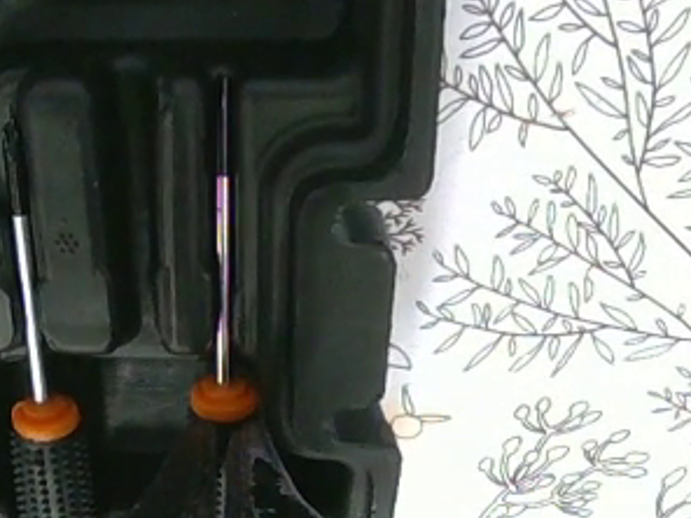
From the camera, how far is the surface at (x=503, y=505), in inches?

7.4 inches

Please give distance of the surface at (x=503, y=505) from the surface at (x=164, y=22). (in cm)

11.7 centimetres

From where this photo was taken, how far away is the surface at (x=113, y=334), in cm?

13.6 centimetres

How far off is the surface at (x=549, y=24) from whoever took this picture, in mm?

147 millimetres

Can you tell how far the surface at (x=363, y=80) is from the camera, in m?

0.121 metres

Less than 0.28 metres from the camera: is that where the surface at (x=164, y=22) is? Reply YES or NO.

YES

